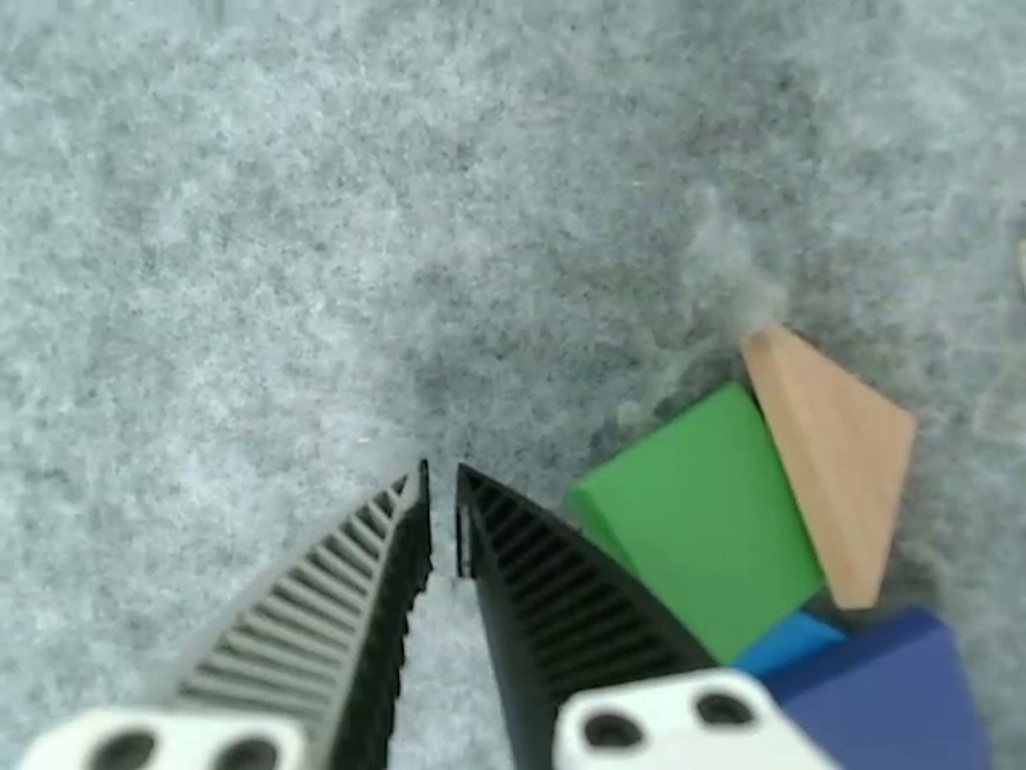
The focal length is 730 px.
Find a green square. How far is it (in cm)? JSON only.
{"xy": [698, 522], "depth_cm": 11.1}
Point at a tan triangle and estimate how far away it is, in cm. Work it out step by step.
Position in the image: (828, 451)
Opposite edges: (789, 477), (914, 430)
Apparent size = √((914 - 789)² + (477 - 430)²) = 134 px
Physical size ≈ 2.0 cm
Depth = focal length × physical size / apparent size = 730 × 2.0 / 134 = 10.9 cm
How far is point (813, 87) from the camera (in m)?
0.119
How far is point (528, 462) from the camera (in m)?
0.125
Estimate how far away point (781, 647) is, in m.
0.118
